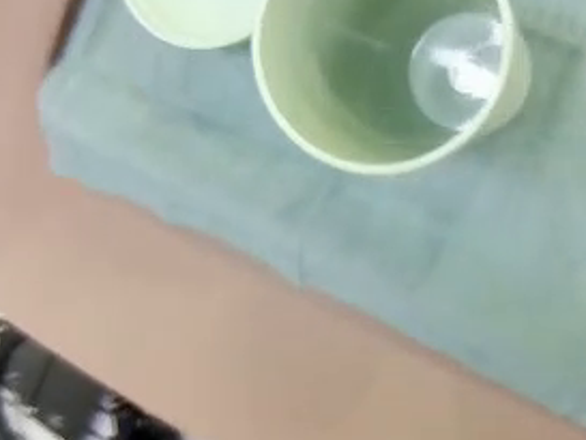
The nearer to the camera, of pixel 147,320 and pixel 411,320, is pixel 411,320.
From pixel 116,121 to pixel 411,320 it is 209 millimetres.
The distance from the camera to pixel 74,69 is 468 millimetres.
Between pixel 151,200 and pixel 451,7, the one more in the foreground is pixel 451,7.
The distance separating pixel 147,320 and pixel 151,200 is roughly 80 millimetres.
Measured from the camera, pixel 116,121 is 459 millimetres away.
